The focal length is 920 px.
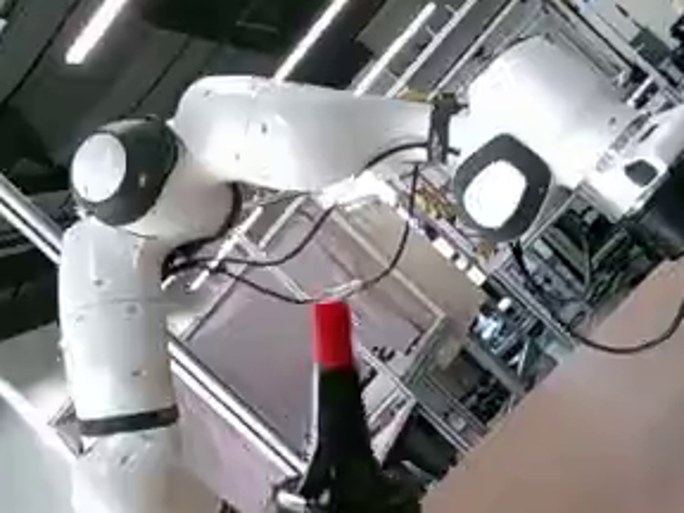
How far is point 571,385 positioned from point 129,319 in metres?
0.65

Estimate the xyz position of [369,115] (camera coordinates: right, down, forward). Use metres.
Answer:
(0.027, -0.127, 0.858)

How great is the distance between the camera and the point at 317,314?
132mm

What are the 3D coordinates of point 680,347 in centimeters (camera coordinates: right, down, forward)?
(38.2, 10.3, 100.5)

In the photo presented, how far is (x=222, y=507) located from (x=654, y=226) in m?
0.54

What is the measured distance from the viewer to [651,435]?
856mm

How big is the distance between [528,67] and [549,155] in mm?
77

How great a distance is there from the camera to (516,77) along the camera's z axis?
782 millimetres

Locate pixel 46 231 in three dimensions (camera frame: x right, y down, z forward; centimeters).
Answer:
(-52.0, -4.0, 168.9)

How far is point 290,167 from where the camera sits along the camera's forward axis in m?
0.86

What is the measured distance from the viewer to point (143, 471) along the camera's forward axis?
94.1 centimetres

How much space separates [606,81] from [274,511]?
72.6 centimetres

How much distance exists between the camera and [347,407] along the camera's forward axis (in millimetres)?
128

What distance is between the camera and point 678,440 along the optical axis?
79.3cm

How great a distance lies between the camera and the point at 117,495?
91.8 centimetres

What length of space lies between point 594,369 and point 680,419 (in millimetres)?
429

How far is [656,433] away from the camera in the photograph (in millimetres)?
856

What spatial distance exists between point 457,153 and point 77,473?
49.6cm
